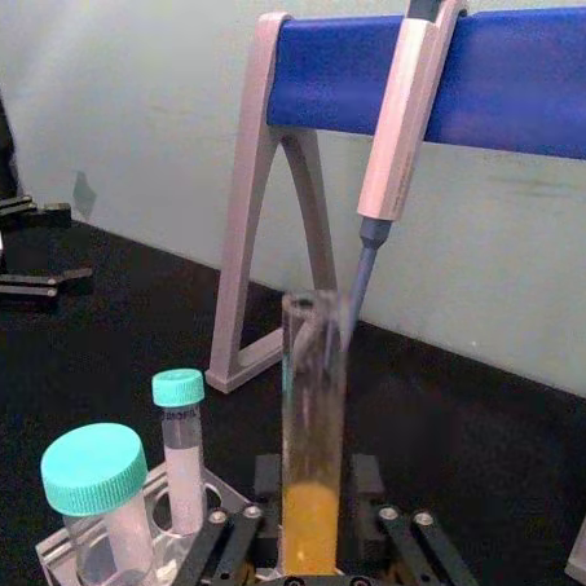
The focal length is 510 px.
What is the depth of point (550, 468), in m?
0.335
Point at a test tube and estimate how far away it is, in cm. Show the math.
Position in the image: (180, 387)
Opposite edges: (178, 369), (180, 534)
Span in the image = sqrt((180 - 178)**2 + (534 - 369)**2) = 165 px
Real span ~ 7.3 cm
Distance = focal length * real span / span in the image = 510 * 7.3 / 165 = 22.6 cm
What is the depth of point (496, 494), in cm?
31.7
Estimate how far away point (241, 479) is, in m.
0.328
